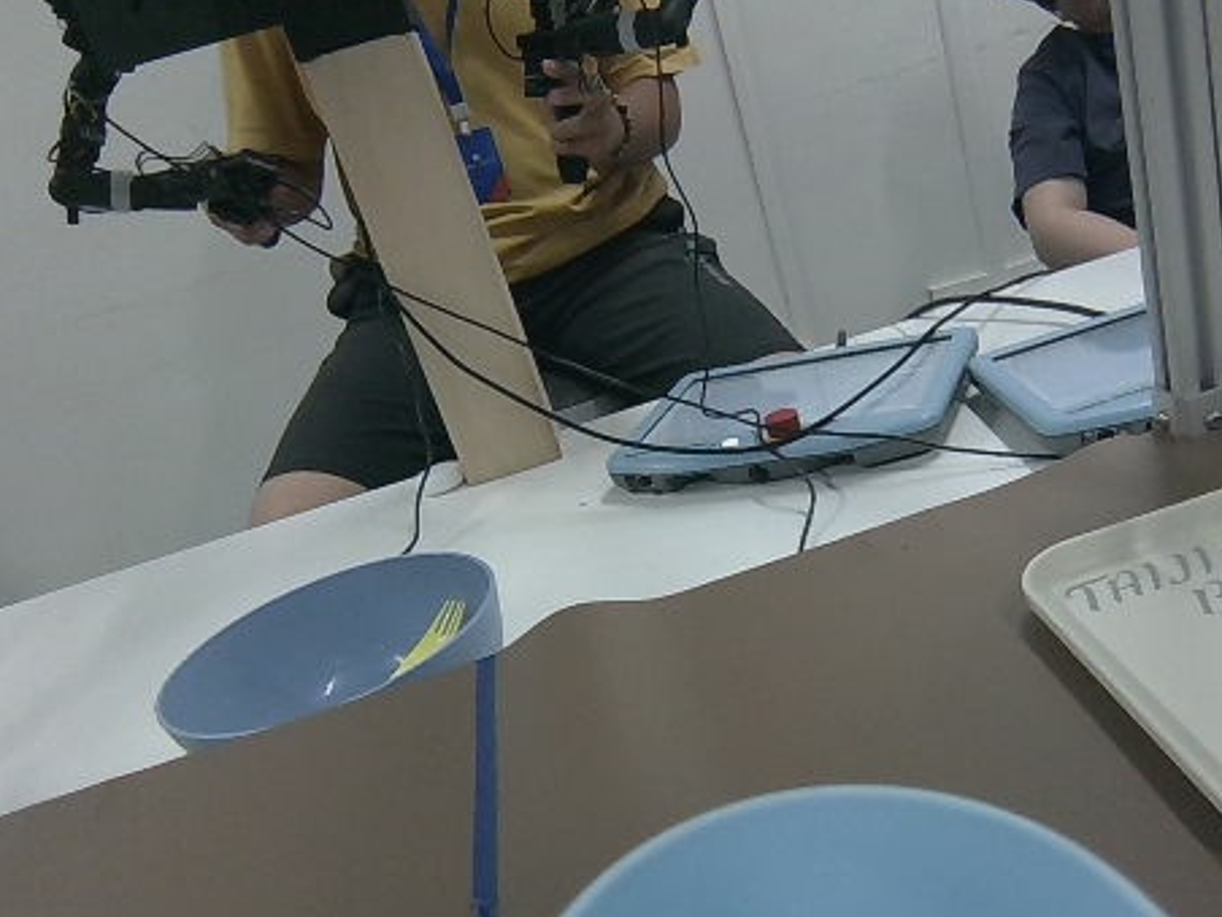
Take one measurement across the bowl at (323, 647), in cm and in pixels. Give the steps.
True size: about 19.4 cm
Edge pixels: (157, 698), (493, 588)
Apparent size = sqrt((493 - 157)^2 + (698 - 588)^2) = 354 px
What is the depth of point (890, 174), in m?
2.427
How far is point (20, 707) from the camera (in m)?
0.996
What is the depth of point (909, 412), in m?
0.985
